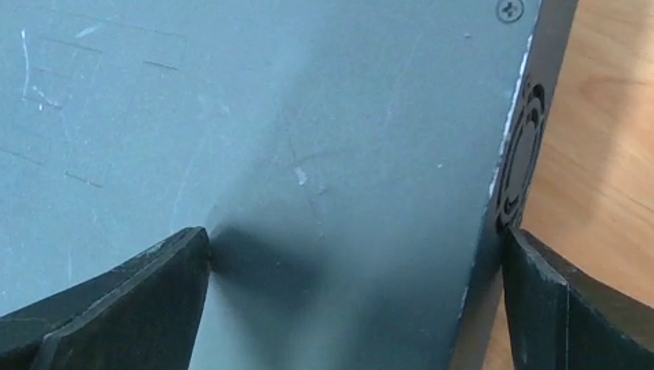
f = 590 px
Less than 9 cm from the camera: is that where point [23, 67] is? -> No.
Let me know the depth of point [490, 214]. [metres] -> ~0.126 m.
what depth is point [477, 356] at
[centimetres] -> ~14.7 cm.
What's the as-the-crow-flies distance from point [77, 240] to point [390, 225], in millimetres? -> ~97 mm.
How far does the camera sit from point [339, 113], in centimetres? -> ~14.0 cm.
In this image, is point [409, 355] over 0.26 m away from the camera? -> No.
